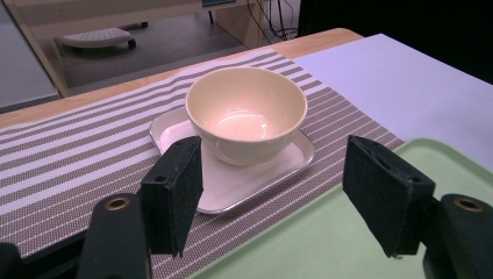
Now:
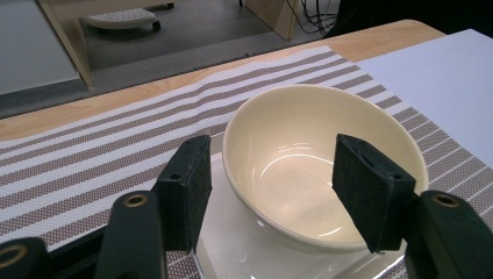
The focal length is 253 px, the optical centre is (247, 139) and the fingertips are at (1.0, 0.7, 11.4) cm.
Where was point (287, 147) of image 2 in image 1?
[232, 110]
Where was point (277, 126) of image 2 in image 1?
[223, 95]
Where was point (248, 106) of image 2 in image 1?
[200, 81]
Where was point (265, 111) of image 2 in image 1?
[214, 84]
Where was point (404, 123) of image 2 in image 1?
[322, 97]
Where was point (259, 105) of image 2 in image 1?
[209, 81]
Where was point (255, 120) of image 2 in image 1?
[207, 90]
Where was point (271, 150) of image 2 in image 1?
[221, 112]
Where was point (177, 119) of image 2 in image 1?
[155, 101]
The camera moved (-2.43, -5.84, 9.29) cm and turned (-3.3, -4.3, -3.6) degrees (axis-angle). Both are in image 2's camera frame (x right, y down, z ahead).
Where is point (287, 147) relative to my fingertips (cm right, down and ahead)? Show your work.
Match in image 1: (232, 110)
Lens distortion: small
Corrected for the turn = (232, 110) rotated by (3.3, 4.3, 3.6) degrees = (253, 95)
Disparity in y = 95 - 147 = -52 px
Pixels from centre = 95 - 139 = -44 px
Depth = (focal length * move down - pixels from centre * move ahead) / disparity = (253 * (-5.84) - (-44) * 9.29) / (-52) = (-1477.52 - (-408.76)) / (-52) = -1068.76 / (-52) = 20.6 cm
Right of the camera = (x - centre x) * depth / focal length = (287 - 247) * 20.6 / 253 = 3.3 cm
Down from the camera = (y - centre y) * depth / focal length = (147 - 139) * 20.6 / 253 = 0.7 cm
Offset = (right, down, depth) - fingertips = (3.3, 0.7, 20.6) - (1.0, 0.7, 11.4) = (2.3, 0.0, 9.2) cm
Between the fingers? no
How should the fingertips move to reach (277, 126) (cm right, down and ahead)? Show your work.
Match in image 1: (223, 95)
Lens distortion: small
Corrected for the turn = (223, 95) rotated by (3.3, 4.3, 3.6) degrees = (245, 79)
Disparity in y = 79 - 126 = -47 px
Pixels from centre = 79 - 139 = -60 px
Depth = (focal length * move down - pixels from centre * move ahead) / disparity = (253 * (-5.84) - (-60) * 9.29) / (-47) = (-1477.52 - (-557.4)) / (-47) = -920.12 / (-47) = 19.6 cm
Right of the camera = (x - centre x) * depth / focal length = (277 - 247) * 19.6 / 253 = 2.3 cm
Down from the camera = (y - centre y) * depth / focal length = (126 - 139) * 19.6 / 253 = -1.0 cm
Offset = (right, down, depth) - fingertips = (2.3, -1.0, 19.6) - (1.0, 0.7, 11.4) = (1.3, -1.7, 8.2) cm
Between the fingers? no
